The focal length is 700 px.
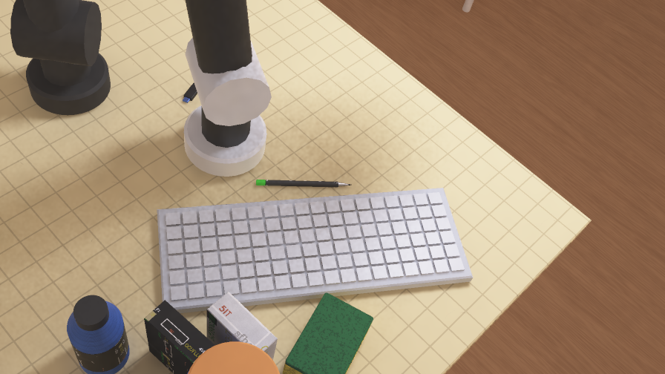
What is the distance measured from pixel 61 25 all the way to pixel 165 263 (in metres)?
0.295

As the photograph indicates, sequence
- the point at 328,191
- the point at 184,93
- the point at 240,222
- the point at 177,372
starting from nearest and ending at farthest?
the point at 177,372
the point at 240,222
the point at 328,191
the point at 184,93

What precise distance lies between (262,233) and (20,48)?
353 mm

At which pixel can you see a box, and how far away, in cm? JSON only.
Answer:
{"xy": [237, 325], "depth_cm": 68.1}

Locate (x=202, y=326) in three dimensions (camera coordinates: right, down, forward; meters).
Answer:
(-0.141, 0.151, 0.754)

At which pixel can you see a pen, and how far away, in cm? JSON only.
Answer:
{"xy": [300, 183], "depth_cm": 87.3}

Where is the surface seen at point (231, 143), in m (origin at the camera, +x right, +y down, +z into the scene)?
(-0.123, -0.053, 0.849)

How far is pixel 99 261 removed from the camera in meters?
0.780

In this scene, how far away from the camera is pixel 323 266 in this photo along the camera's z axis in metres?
0.799

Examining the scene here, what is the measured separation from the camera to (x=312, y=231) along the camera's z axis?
82.3cm

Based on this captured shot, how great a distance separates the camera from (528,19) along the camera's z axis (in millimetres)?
2494

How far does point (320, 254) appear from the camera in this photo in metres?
0.809

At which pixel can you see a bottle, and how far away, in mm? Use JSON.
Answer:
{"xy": [98, 335], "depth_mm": 644}

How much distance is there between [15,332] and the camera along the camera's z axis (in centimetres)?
72.1

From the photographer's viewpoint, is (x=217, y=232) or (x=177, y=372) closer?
(x=177, y=372)

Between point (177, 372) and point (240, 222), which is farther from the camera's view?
point (240, 222)

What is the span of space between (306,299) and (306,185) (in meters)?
0.156

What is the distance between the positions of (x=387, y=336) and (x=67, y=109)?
48.3 centimetres

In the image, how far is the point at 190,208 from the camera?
2.690ft

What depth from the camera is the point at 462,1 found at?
249.7cm

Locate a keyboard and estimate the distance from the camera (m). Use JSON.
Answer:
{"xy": [308, 248], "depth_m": 0.810}
